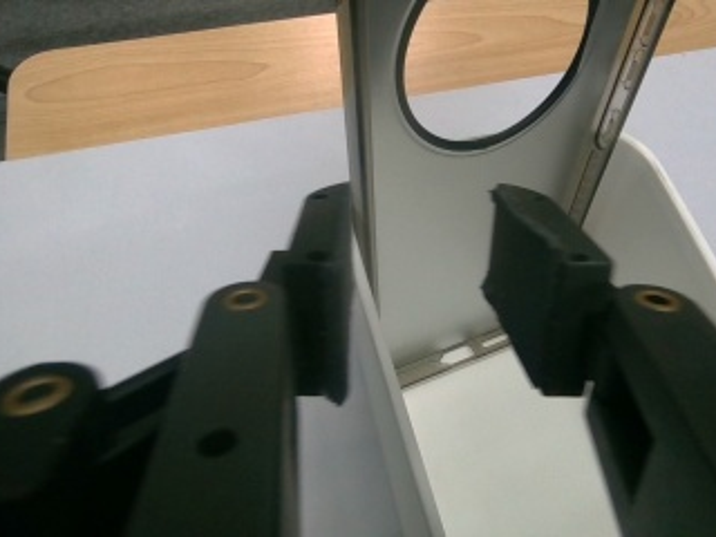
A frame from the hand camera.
greater camera distance (pixel x=560, y=97, pixel x=663, y=488) - Pixel x=560, y=97
estimated depth of pixel x=238, y=155 - 9.9 in
the grey plate near x=444, y=245 z-depth - 6.0 in
further back: pixel x=547, y=59 or pixel x=365, y=153 - Pixel x=547, y=59
